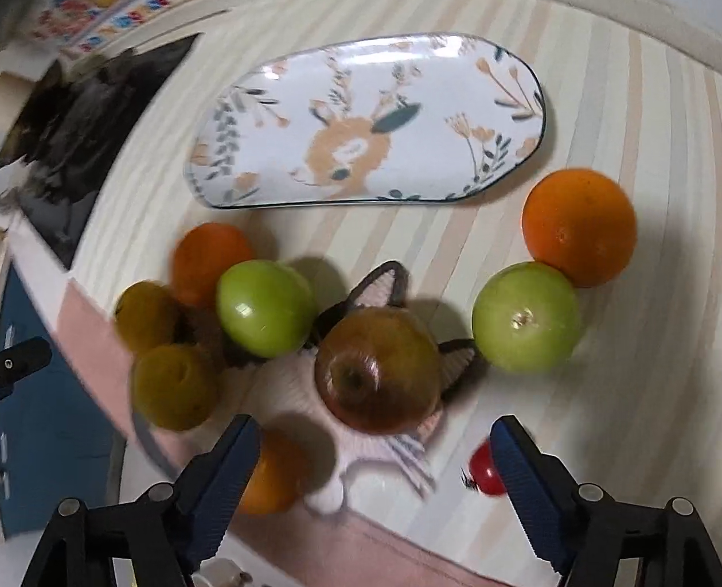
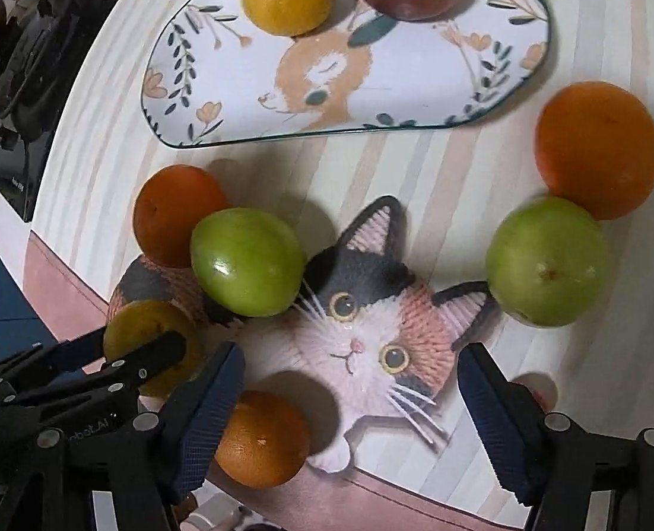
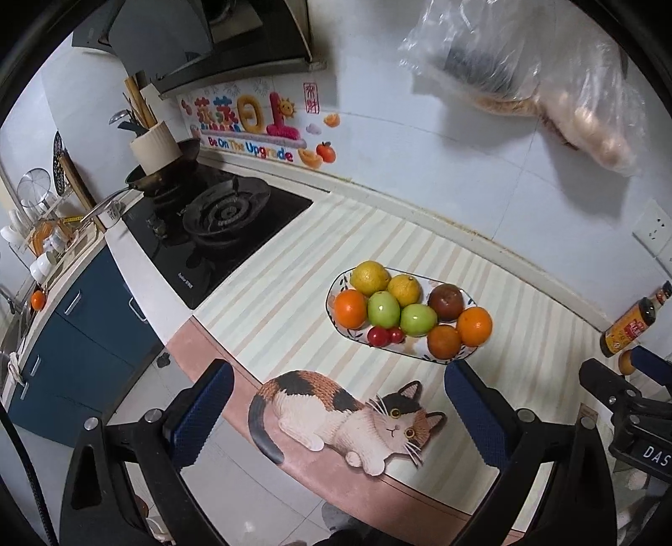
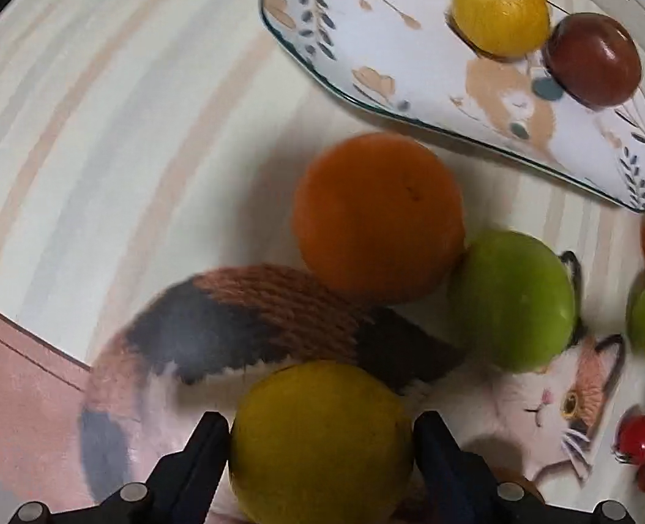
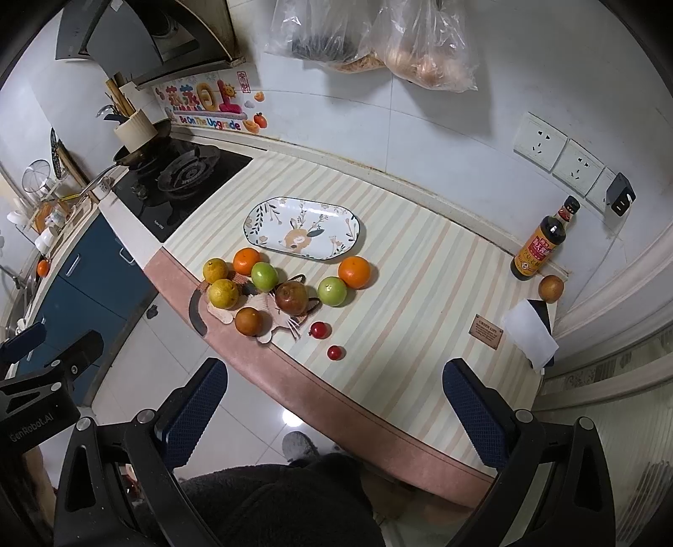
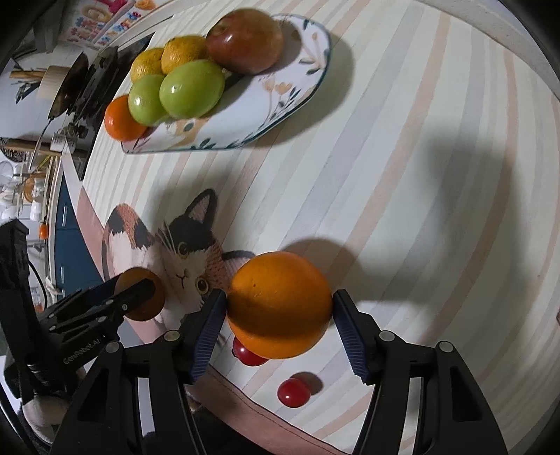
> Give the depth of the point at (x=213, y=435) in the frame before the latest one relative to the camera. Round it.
107 centimetres
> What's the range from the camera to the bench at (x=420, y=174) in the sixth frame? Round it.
12 centimetres
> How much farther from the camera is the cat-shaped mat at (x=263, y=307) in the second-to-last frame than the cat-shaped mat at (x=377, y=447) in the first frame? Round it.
33 centimetres
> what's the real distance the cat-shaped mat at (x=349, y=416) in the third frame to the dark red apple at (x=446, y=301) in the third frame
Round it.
24 centimetres
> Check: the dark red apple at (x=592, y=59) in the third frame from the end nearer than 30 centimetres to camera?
yes
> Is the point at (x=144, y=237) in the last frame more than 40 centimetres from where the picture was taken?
no
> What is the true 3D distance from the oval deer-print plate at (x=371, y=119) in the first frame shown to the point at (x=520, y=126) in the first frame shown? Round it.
11 centimetres
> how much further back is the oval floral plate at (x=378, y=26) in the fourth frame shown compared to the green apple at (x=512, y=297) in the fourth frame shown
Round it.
6 centimetres
